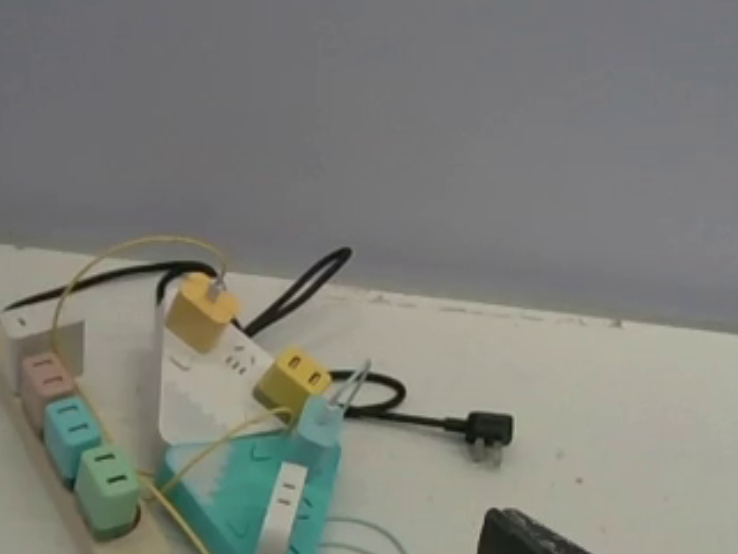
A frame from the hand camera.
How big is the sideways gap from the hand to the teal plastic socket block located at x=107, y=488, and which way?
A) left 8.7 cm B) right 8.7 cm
A)
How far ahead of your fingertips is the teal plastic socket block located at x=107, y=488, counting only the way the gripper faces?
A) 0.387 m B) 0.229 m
B)
